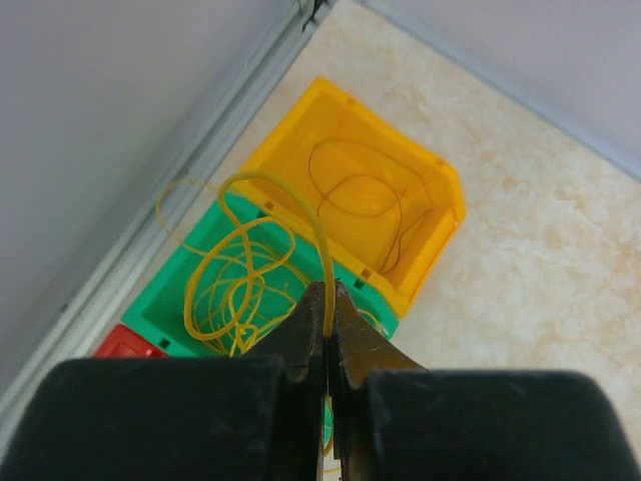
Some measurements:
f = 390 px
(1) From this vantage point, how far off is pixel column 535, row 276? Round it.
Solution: I'd estimate 0.40 m.
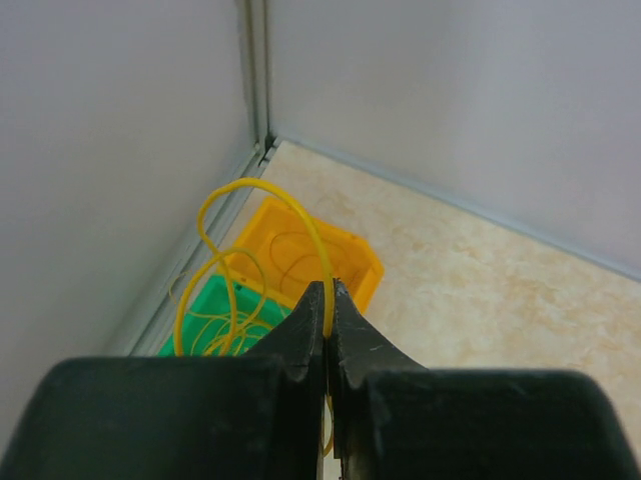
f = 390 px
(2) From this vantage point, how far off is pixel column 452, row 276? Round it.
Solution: I'd estimate 0.57 m.
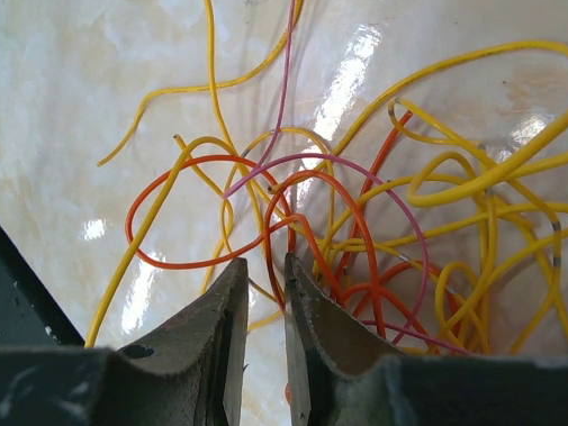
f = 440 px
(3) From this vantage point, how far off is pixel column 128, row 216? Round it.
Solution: I'd estimate 0.19 m.
